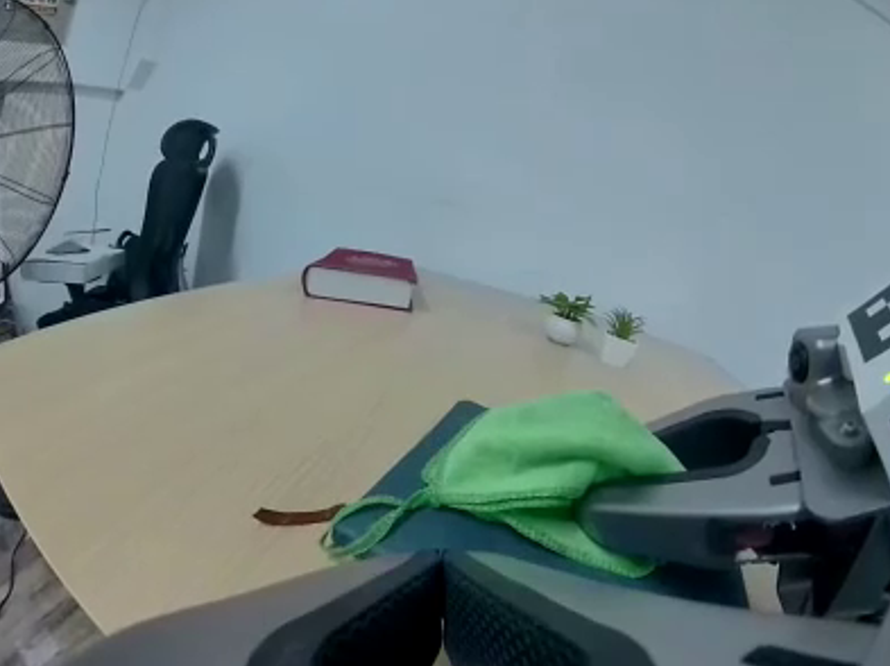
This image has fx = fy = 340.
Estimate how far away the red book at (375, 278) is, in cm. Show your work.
True span ~ 17.1 cm
Endpoints: (305, 269), (415, 284)
Apparent span = sqrt((415 - 305)**2 + (284 - 269)**2) = 111 px
Distance from the camera = focal length * true span / apparent span = 340 * 17.1 / 111 = 52.4 cm
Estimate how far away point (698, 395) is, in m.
0.482
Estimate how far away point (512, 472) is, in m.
0.156
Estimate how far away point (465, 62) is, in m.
0.813
